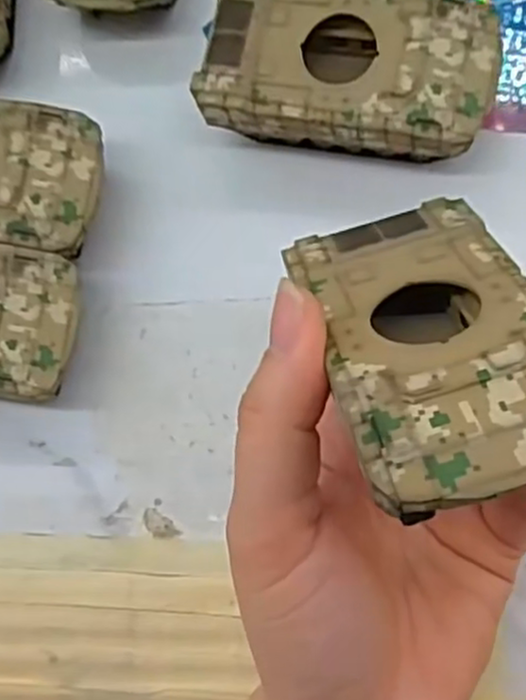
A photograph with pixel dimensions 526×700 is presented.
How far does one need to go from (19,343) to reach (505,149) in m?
0.180

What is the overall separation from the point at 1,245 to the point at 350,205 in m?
0.120

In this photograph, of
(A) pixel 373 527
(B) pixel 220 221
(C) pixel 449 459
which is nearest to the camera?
(C) pixel 449 459

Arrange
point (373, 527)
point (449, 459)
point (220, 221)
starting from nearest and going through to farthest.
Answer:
1. point (449, 459)
2. point (373, 527)
3. point (220, 221)

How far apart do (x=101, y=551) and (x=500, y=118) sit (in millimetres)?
207

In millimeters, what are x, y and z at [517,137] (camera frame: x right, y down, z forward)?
(90, -71, 257)

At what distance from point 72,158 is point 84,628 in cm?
16.2

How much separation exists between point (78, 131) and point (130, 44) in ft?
0.162

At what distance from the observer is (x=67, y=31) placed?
31.8cm

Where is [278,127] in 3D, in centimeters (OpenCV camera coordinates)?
(0.8, -7.0, 26.3)

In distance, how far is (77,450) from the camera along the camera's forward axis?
265 millimetres

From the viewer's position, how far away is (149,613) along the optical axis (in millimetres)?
229

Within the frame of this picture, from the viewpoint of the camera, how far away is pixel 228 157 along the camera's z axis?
0.282 metres

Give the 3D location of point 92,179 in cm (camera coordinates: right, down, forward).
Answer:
(-5.5, -5.3, 27.5)

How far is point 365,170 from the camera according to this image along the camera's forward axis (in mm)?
268

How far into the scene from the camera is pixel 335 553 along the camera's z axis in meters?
0.158

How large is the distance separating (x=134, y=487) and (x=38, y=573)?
0.045 meters

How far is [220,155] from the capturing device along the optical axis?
0.283 m

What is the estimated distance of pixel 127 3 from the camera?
295 millimetres

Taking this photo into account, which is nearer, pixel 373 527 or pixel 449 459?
pixel 449 459

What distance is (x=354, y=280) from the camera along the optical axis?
176 mm
